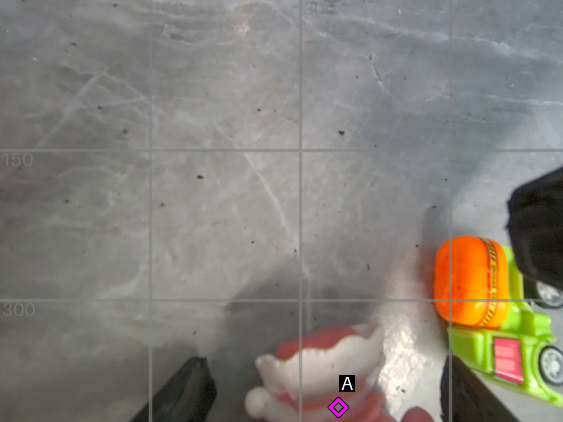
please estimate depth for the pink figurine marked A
8.2 centimeters
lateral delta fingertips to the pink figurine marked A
Right: 0.4 centimeters
